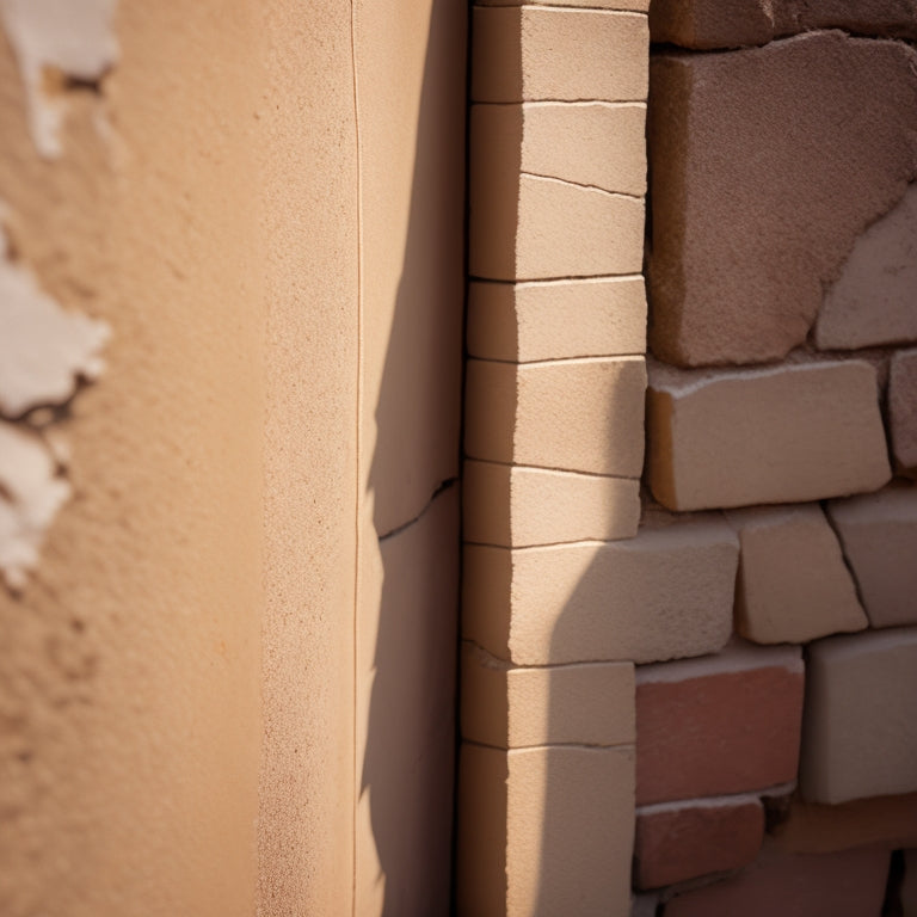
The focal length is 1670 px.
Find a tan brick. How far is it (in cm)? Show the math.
Pixel: (605, 596)
Opposite edges: (465, 610), (734, 582)
Size in the image = sqrt((734 - 465)**2 + (610 - 582)**2) = 270 px
Physical size ~ 23.1 cm
Distance = focal length * physical size / size in the image = 1670 * 23.1 / 270 = 142.9 cm
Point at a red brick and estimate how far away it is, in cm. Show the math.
Pixel: (718, 724)
Opposite edges: (637, 764), (802, 681)
Size in the image = sqrt((802 - 637)**2 + (764 - 681)**2) = 185 px
Physical size ~ 16.5 cm
Distance = focal length * physical size / size in the image = 1670 * 16.5 / 185 = 148.9 cm
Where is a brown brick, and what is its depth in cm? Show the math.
Pixel: (764, 435)
Opposite edges: (650, 442), (881, 428)
Size in the image = sqrt((881 - 650)**2 + (442 - 428)**2) = 231 px
Physical size ~ 20.1 cm
Distance = focal length * physical size / size in the image = 1670 * 20.1 / 231 = 145.3 cm
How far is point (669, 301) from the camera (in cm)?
141.1
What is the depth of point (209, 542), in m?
0.942
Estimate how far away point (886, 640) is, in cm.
152.1
